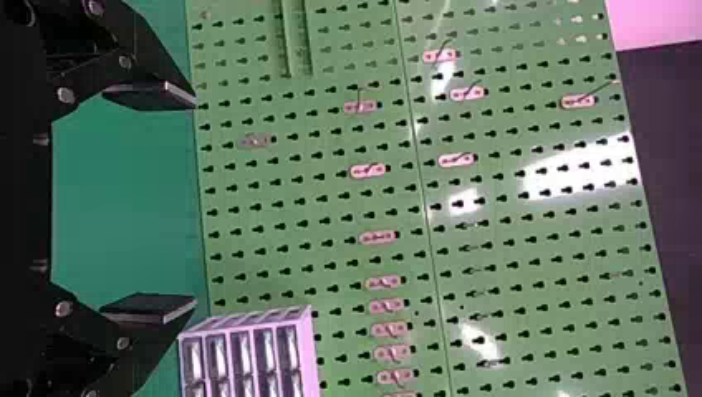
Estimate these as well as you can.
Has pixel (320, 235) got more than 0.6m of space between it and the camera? Yes
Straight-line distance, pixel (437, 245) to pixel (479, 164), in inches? 8.2in
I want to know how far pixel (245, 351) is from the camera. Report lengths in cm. 61.8cm
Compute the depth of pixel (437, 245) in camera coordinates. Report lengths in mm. 790mm
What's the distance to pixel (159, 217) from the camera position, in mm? 620mm
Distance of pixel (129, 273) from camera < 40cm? No
